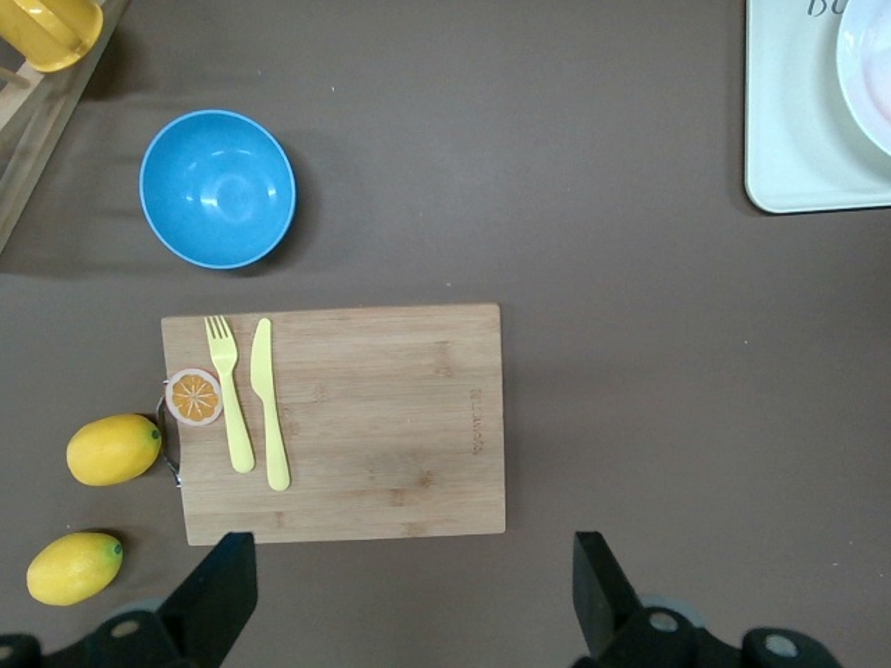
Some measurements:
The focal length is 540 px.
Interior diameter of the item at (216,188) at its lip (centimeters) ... 12
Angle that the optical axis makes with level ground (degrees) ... 83
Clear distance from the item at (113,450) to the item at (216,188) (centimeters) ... 16
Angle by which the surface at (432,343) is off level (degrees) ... 0
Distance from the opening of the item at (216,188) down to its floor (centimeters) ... 4
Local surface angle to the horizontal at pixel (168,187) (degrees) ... 51
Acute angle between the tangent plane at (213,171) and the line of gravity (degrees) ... 68
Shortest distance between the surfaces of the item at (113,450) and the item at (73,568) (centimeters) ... 6
